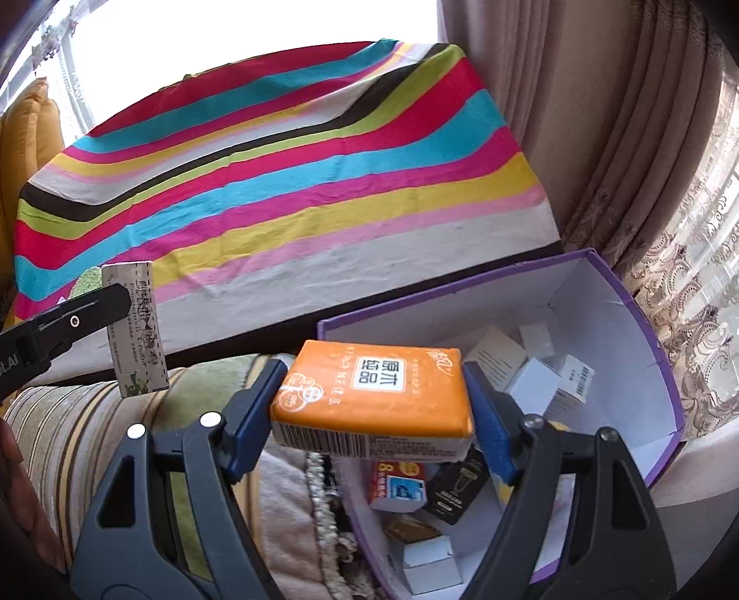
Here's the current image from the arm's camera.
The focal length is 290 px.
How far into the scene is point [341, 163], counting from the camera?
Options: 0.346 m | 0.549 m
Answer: 0.346 m
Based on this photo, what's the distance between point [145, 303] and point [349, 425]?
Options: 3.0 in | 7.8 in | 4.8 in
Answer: 4.8 in
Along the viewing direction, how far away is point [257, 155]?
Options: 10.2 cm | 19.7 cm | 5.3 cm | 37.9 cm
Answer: 37.9 cm
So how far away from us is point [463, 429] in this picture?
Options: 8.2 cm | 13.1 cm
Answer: 8.2 cm
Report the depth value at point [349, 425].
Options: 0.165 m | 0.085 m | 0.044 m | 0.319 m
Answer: 0.085 m
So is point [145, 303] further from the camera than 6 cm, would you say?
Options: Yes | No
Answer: Yes
